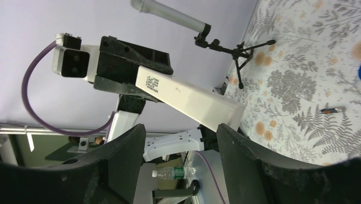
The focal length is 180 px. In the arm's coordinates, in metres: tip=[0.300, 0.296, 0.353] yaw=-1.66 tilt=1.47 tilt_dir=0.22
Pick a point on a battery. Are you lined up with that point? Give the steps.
Battery: pixel (330, 111)
Going straight down, the gripper lands at: (213, 128)
Gap right in the picture ≈ -0.101 m (measured parallel to the ground, though from here the point appears right of the landing spot)
Gap up in the picture ≈ 0.080 m
Picture right, in the arm's axes = (cos(yaw), sin(yaw)) = (cos(-1.66), sin(-1.66)) = (-0.089, -0.996)
Picture up, in the arm's axes = (-sin(yaw), cos(yaw)) = (0.996, -0.089)
Move = gap right × picture right + gap up × picture up = -0.101 × (-0.089, -0.996) + 0.080 × (0.996, -0.089) = (0.089, 0.093) m
New position = tip + move = (0.300, 0.296) + (0.089, 0.093) = (0.389, 0.389) m
Length of the move = √(0.089² + 0.093²) = 0.129 m
Lined up (within 0.02 m)? 0.129 ≥ 0.02, so no
